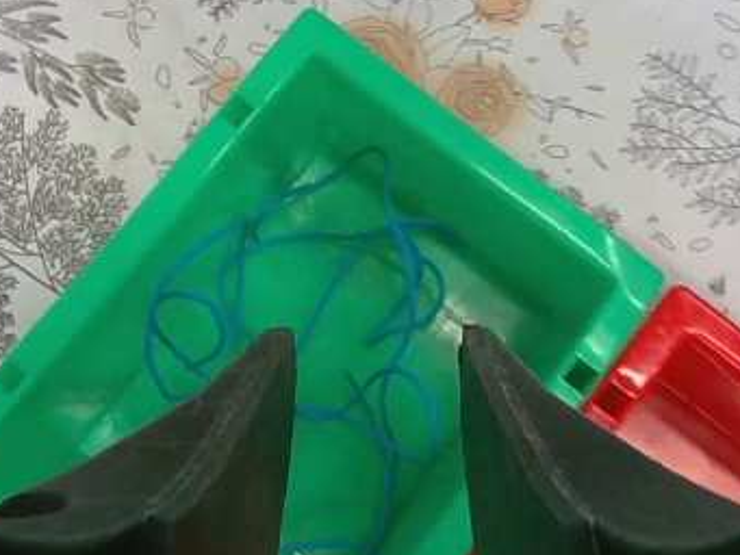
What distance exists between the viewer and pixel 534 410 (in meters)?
0.10

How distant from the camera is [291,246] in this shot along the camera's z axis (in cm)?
29.5

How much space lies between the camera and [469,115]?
0.30 m

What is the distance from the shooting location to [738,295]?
293 mm

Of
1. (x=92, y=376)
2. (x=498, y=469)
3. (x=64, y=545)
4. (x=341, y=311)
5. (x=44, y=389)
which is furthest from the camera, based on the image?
(x=341, y=311)

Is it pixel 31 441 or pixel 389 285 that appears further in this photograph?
pixel 389 285

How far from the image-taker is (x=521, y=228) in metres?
0.23

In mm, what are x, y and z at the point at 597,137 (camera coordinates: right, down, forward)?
(81, -50, 301)

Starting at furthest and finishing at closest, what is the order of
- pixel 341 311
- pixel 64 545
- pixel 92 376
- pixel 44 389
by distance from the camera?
pixel 341 311
pixel 92 376
pixel 44 389
pixel 64 545

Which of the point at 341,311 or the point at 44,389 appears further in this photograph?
the point at 341,311

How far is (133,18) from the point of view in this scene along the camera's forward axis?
310mm

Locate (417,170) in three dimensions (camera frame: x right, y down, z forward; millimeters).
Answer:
(14, -31, 248)

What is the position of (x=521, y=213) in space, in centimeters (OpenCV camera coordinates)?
(4.0, -1.7, 22.1)

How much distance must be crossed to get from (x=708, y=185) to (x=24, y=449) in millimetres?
238

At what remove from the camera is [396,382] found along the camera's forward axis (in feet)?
0.95

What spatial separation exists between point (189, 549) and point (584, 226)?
0.541 feet

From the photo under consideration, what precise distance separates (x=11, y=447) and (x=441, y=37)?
0.641 ft

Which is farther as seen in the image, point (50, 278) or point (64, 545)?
point (50, 278)

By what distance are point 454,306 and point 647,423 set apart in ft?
0.25

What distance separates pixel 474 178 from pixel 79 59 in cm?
16.7

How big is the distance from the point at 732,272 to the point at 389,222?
0.396ft

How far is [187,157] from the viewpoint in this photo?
0.22 m

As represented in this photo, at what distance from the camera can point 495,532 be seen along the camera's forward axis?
10.7 centimetres
